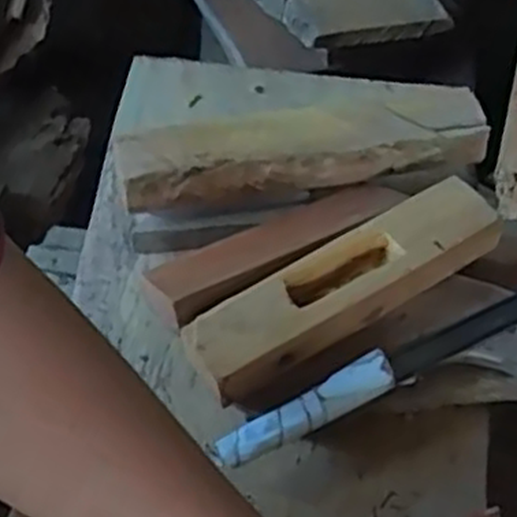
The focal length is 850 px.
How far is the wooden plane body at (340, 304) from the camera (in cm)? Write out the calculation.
Edges: (202, 375), (495, 211)
True size ≈ 20.4 cm
Size in pixels = √((495 − 202)² + (375 − 211)²) = 336 px
Depth = focal length × true size ÷ size in pixels = 850 × 20.4 ÷ 336 = 51.6 cm
